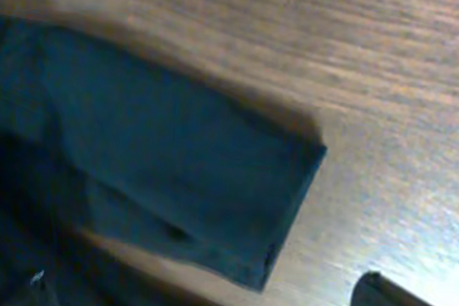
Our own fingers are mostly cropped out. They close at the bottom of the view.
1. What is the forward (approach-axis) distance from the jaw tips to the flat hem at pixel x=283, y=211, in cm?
6.3 centimeters ahead.
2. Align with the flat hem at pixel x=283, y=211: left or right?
Hmm, right.
